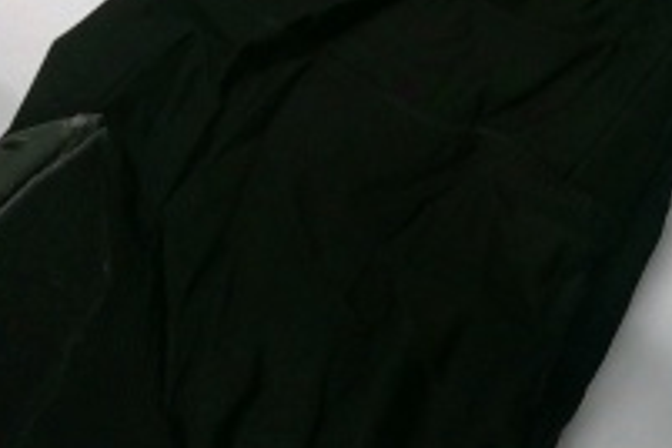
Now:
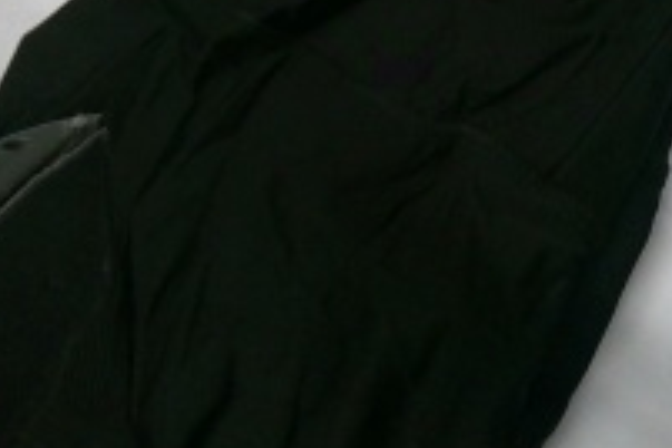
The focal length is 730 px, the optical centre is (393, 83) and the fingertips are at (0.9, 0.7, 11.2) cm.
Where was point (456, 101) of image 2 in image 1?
[475, 106]
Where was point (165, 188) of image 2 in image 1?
[194, 188]
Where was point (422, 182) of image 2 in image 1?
[444, 181]
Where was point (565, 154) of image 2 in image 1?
[580, 155]
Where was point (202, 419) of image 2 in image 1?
[232, 408]
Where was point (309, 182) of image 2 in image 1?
[333, 182]
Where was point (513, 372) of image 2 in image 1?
[530, 366]
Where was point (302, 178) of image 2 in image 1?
[327, 178]
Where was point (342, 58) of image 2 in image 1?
[365, 64]
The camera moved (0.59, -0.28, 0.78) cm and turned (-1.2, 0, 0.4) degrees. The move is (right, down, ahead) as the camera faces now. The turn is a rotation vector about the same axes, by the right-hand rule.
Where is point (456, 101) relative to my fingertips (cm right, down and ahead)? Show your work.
Same point in image 1: (475, 106)
Lens distortion: small
Corrected for the turn = (475, 106) rotated by (1.2, 0, -0.4) degrees = (475, 90)
Parallax in x = 475 - 456 = 19 px
Pixels from centre = 475 - 393 = 82 px
Depth = (focal length * move right - pixels from centre * move ahead) / parallax = (730 * 0.59 - 82 * 0.78) / 19 = (430.7 - 63.96) / 19 = 366.74 / 19 = 19.3 cm
Right of the camera = (x - centre x) * depth / focal length = (456 - 393) * 19.3 / 730 = 1.7 cm
Down from the camera = (y - centre y) * depth / focal length = (101 - 83) * 19.3 / 730 = 0.5 cm
Offset = (right, down, depth) - fingertips = (1.7, 0.5, 19.3) - (0.9, 0.7, 11.2) = (0.8, -0.2, 8.1) cm
Would closing now pinch that exact spot? no
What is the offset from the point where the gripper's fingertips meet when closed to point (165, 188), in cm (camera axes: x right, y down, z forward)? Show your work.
Same point in image 1: (194, 188)
Lens distortion: small
Corrected for the turn = (194, 188) rotated by (1.2, 0, -0.4) degrees = (195, 174)
Parallax in x = 195 - 165 = 30 px
Pixels from centre = 195 - 393 = -198 px
Depth = (focal length * move right - pixels from centre * move ahead) / parallax = (730 * 0.59 - (-198) * 0.78) / 30 = (430.7 - (-154.44)) / 30 = 585.14 / 30 = 19.5 cm
Right of the camera = (x - centre x) * depth / focal length = (165 - 393) * 19.5 / 730 = -6.1 cm
Down from the camera = (y - centre y) * depth / focal length = (188 - 83) * 19.5 / 730 = 2.8 cm
Offset = (right, down, depth) - fingertips = (-6.1, 2.8, 19.5) - (0.9, 0.7, 11.2) = (-7.0, 2.1, 8.3) cm
Would closing now pinch that exact spot? no
